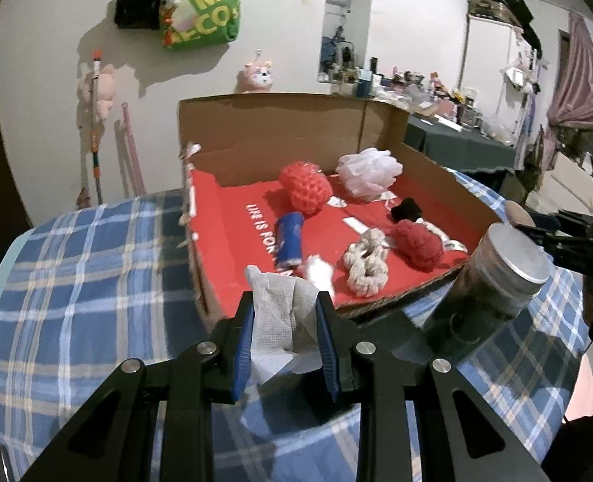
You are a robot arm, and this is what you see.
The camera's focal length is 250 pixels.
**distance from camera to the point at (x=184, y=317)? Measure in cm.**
19.4 centimeters, roughly.

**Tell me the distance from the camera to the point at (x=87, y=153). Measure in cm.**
84.8 centimeters from the camera.

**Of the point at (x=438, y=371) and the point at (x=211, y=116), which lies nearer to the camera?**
Looks like the point at (x=438, y=371).

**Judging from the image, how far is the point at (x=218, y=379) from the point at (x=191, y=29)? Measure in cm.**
108.7 centimeters

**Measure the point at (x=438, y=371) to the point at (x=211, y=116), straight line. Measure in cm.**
~33.5 centimeters

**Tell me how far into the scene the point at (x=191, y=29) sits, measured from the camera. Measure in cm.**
64.9 centimeters.

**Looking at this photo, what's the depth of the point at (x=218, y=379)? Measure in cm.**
Roughly 6.7 centimeters.

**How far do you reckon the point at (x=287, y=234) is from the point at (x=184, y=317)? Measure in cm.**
roughly 13.4 centimeters

